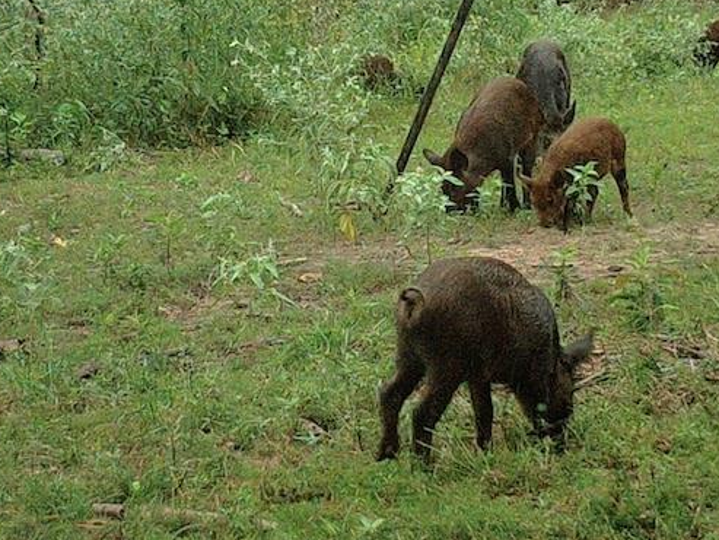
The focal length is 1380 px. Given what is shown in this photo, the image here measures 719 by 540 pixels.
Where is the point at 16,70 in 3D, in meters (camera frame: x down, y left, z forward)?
(-1.80, 3.10, 12.45)

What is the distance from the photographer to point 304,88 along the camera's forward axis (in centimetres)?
976

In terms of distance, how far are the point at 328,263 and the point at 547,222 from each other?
175cm

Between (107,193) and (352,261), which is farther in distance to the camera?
(107,193)

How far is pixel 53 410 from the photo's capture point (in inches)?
235

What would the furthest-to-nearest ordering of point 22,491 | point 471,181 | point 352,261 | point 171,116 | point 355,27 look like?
point 355,27 → point 171,116 → point 471,181 → point 352,261 → point 22,491

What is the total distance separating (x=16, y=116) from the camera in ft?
38.2

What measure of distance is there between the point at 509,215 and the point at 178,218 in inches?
89.8

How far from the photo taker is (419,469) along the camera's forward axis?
5.26 meters

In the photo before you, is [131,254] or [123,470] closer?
[123,470]

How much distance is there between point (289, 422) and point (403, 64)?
377 inches

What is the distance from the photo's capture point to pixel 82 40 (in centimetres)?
1268

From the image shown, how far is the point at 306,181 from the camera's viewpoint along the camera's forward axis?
403 inches

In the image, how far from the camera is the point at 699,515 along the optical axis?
15.6 ft

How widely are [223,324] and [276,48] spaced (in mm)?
6815

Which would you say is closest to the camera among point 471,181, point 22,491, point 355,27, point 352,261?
point 22,491

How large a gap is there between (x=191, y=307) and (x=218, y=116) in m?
5.37

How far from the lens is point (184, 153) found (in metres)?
11.8

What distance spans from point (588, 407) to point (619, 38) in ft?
36.5

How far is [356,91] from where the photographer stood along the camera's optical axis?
10242 mm

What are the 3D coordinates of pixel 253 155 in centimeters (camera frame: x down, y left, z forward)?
(-96, 89, 1156)

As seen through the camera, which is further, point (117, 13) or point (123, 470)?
point (117, 13)

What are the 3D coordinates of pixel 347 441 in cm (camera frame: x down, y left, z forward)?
(69, 5, 559)
